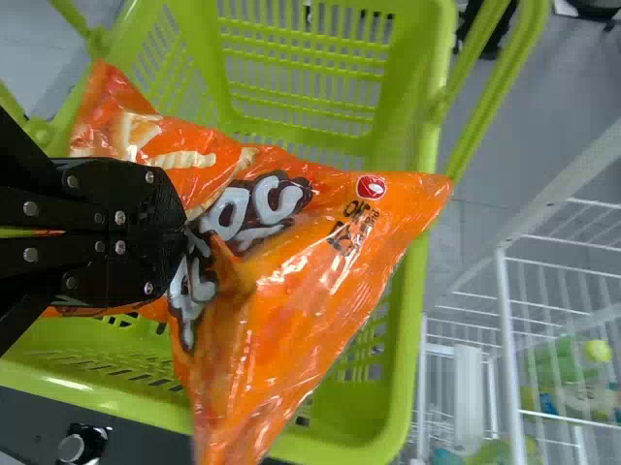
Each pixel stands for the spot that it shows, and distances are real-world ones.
Straight-line distance, the spot at <139, 408> to the spot at <550, 242>? Answer: 1.41m
hey which is further back, the spot at <574, 44> or the spot at <550, 242> Answer: the spot at <574, 44>
Measure the straight-line distance from the spot at <507, 158> to the spot at <543, 45>. Answer: 0.75m
Determine whether the spot at <219, 46> is positioned at a distance of less than 0.2m from the camera. Answer: no
please estimate depth for the spot at <139, 408> Answer: 0.21m
